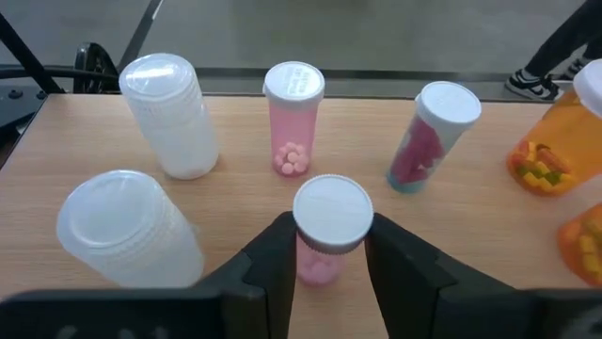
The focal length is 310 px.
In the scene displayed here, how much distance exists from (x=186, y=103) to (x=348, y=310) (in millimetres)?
118

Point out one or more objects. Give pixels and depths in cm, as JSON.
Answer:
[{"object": "upright pink bottle", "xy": [328, 226], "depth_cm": 9.1}, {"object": "shelf", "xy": [235, 203], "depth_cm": 16.6}]

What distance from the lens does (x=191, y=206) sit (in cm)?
16.3

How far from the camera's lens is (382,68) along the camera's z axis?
5.426 ft

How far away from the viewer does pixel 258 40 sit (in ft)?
5.849

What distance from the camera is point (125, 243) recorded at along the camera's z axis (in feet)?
0.296

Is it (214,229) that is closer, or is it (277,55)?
(214,229)

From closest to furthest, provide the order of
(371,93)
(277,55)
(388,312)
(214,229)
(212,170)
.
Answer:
1. (388,312)
2. (214,229)
3. (212,170)
4. (371,93)
5. (277,55)

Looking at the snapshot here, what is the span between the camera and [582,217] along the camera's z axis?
153mm

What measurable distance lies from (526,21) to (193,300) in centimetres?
260.5

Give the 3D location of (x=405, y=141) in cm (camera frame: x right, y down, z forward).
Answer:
(5.1, -1.5, 15.3)

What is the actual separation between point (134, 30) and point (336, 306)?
2.180 m

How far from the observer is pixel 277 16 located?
1926mm

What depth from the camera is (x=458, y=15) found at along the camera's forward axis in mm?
1973

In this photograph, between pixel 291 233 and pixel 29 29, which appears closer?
pixel 291 233

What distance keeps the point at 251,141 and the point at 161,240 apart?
100mm

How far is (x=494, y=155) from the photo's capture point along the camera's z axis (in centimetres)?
19.5

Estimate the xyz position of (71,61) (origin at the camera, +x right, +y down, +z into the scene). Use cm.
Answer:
(-127.5, -60.5, 165.0)
